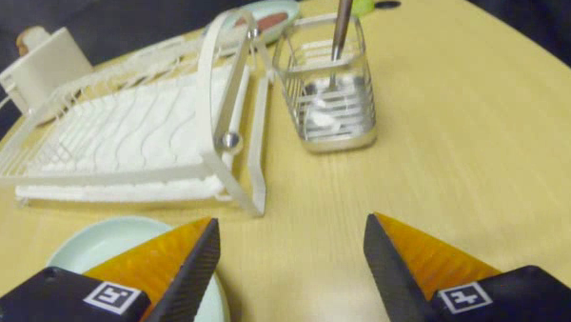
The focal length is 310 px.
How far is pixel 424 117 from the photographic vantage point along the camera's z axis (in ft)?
0.866

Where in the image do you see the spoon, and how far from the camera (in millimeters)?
(342,13), 225 millimeters

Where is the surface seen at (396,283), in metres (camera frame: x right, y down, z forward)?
(0.039, 0.053, 0.098)

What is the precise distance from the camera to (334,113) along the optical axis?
24.6 cm

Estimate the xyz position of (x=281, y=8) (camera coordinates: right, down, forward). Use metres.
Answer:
(-0.011, -0.350, 0.547)

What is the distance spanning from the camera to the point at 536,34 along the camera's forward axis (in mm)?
572

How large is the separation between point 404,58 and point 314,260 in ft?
0.936

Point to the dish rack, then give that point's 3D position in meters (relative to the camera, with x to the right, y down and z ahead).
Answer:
(135,132), at (-0.201, -0.035, 0.376)

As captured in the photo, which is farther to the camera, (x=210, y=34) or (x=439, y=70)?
(x=439, y=70)

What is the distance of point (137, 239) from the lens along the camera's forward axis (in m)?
0.242

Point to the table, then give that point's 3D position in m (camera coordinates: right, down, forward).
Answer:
(516,132), at (0.201, -0.016, 0.212)

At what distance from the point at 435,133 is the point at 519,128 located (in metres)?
0.082

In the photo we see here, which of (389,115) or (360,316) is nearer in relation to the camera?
(360,316)

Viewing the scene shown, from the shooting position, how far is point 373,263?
0.133m

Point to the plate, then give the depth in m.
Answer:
(111,246), 0.241 m

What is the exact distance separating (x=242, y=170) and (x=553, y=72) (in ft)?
1.180

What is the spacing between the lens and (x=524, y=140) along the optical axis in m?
0.203

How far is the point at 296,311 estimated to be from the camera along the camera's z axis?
18.1cm

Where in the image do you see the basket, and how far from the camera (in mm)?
(330, 99), 239 mm

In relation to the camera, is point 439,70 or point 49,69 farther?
point 49,69

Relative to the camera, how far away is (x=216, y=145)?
194mm

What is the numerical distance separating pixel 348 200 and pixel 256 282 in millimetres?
100
